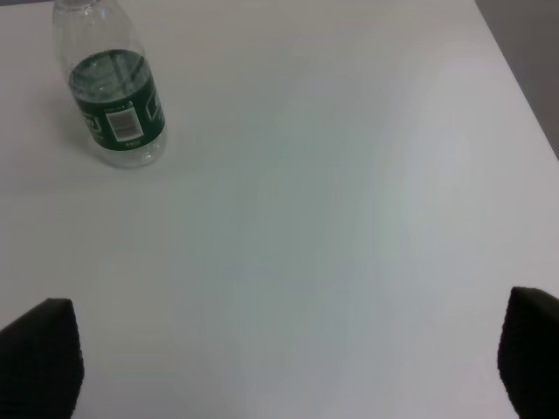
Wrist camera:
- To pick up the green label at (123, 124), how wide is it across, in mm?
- 56 mm
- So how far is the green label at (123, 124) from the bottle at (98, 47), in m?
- 0.059 m
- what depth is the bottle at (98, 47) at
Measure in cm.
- 35.4 cm
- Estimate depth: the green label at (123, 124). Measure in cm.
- 39.2 cm
